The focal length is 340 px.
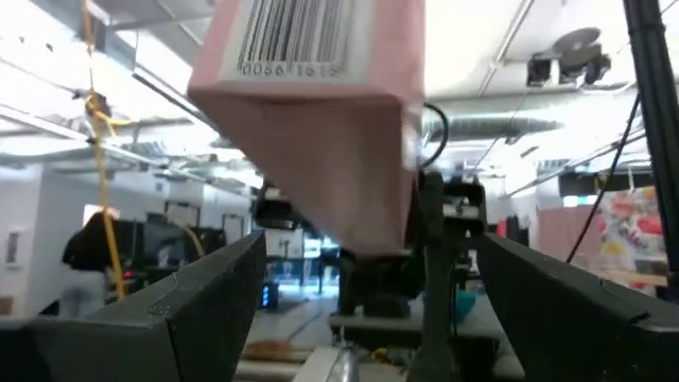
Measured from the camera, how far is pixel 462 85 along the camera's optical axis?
10.732 ft

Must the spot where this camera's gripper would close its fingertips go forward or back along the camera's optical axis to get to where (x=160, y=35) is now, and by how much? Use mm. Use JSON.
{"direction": "forward", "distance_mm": 2747}

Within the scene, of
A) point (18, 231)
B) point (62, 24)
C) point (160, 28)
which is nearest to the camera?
point (62, 24)

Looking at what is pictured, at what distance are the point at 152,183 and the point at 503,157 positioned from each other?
4730 millimetres

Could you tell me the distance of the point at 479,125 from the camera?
3.487 meters

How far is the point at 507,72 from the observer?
3.089 metres

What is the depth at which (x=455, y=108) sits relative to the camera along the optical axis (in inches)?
136.12

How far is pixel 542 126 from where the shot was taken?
11.259ft

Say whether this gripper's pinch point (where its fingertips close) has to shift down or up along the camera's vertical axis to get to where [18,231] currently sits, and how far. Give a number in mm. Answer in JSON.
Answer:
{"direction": "down", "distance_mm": 430}

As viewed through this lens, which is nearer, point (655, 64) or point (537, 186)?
point (655, 64)

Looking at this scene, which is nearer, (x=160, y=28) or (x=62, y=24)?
(x=62, y=24)

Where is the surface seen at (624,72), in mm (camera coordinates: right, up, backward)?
(2460, 1065, -2964)

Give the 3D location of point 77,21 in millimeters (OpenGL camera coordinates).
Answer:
(-1918, 1256, -2467)

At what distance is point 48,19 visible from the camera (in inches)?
91.91

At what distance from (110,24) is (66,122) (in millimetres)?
1550

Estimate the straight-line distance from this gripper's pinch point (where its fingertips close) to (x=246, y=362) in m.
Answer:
0.426

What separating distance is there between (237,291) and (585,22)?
3.317 metres

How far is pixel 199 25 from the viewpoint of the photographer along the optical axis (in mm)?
2780

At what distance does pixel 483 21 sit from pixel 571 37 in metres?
0.783

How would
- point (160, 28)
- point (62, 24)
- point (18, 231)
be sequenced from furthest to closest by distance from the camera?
point (18, 231), point (160, 28), point (62, 24)

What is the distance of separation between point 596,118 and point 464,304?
3.368m

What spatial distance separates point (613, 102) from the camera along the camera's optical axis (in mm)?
3294

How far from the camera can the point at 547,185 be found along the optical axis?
173.48 inches

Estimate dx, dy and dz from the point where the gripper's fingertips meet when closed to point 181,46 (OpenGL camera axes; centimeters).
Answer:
(-141.4, 132.1, -287.7)

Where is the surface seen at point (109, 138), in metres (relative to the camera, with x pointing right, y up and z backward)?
(-2.786, 0.675, -4.082)

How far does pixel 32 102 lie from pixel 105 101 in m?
0.612

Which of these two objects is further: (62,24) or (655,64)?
(62,24)
